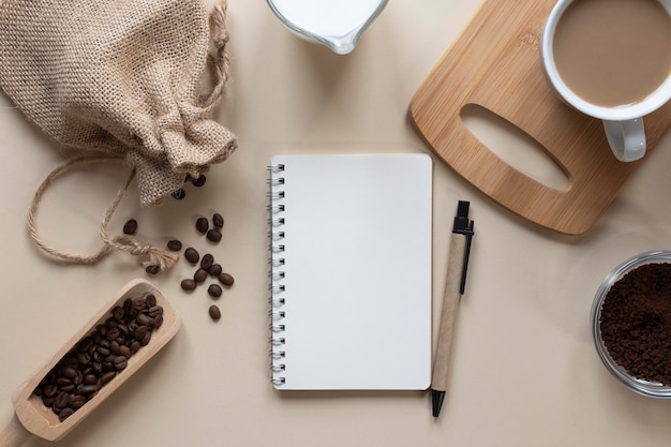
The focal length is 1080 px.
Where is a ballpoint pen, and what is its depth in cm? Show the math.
Location: (450, 301)
Edges: (433, 415), (465, 203)
Apparent span = √((465 - 433)² + (415 - 203)²) = 214 px
True span ≈ 13.6 cm
Distance from the camera = focal length · true span / apparent span = 1080 · 13.6 / 214 = 68.6 cm
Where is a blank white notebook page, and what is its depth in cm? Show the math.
Location: (353, 271)
Edges: (353, 155), (353, 389)
Apparent span = 389 - 155 = 234 px
True span ≈ 14.9 cm
Distance from the camera = focal length · true span / apparent span = 1080 · 14.9 / 234 = 68.8 cm
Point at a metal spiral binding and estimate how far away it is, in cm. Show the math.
Location: (277, 273)
Edges: (274, 166), (277, 385)
Apparent span = √((277 - 274)² + (385 - 166)²) = 219 px
True span ≈ 14.0 cm
Distance from the camera = focal length · true span / apparent span = 1080 · 14.0 / 219 = 69.0 cm
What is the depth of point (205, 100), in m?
0.68
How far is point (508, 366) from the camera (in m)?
0.70
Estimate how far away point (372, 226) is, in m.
0.69
